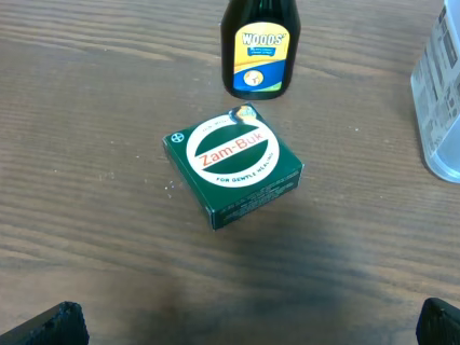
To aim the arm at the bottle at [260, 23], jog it 1.1 centimetres to the right and 7.2 centimetres up.
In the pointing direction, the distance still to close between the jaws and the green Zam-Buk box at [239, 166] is 12.5 centimetres.
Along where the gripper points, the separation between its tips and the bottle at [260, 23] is 17.3 centimetres.
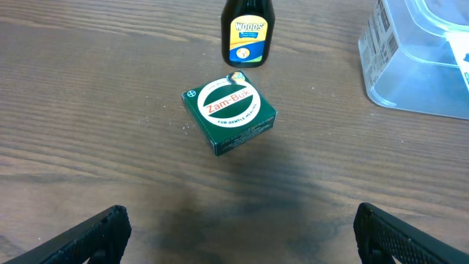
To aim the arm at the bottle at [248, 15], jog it 1.1 centimetres to the right and 7.2 centimetres up.
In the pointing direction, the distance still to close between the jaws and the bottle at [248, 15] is 17.3 centimetres.
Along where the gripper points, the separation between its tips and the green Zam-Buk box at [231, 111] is 12.6 centimetres.
